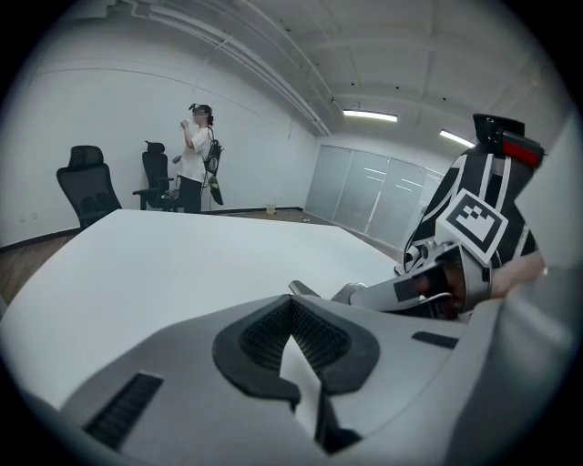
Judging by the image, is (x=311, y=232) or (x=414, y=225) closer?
(x=311, y=232)

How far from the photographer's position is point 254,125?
2.25m

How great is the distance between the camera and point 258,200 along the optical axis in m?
3.19

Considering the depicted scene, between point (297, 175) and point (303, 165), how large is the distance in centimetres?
40.5

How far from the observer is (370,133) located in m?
3.11

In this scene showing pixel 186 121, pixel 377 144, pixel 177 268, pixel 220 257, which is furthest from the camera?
pixel 377 144

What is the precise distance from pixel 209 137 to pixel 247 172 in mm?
1443

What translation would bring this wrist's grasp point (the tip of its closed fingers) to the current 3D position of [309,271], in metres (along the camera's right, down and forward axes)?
(0.032, 0.033, 0.168)

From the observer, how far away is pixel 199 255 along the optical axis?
22.5 cm

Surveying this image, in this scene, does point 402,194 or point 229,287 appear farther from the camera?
point 402,194

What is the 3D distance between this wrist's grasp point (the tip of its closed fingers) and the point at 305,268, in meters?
0.18

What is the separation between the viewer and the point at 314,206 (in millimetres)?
4503

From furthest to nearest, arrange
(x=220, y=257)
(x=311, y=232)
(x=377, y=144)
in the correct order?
(x=377, y=144)
(x=311, y=232)
(x=220, y=257)

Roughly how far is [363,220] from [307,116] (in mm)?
3200

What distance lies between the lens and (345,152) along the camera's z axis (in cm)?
361.5

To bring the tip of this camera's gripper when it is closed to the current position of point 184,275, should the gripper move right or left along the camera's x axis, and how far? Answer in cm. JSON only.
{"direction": "left", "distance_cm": 16.8}

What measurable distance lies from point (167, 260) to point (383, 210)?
424.5 cm

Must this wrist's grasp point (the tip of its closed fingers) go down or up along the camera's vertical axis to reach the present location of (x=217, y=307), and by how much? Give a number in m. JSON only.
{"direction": "down", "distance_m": 0.044}

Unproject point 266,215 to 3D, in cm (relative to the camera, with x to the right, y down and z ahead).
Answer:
(-56.2, -36.5, 320.9)

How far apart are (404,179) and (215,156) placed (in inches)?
166.46

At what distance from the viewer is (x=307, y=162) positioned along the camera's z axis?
406.7cm

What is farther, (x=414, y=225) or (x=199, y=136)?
(x=414, y=225)

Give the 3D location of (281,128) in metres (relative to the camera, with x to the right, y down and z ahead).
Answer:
(-0.192, -2.402, 2.787)

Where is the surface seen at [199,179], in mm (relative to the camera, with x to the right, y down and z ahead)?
(-1011, -571, 1324)

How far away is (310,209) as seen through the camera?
461.9 cm

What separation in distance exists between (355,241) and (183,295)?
57.4 cm

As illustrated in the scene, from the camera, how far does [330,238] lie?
0.50 m
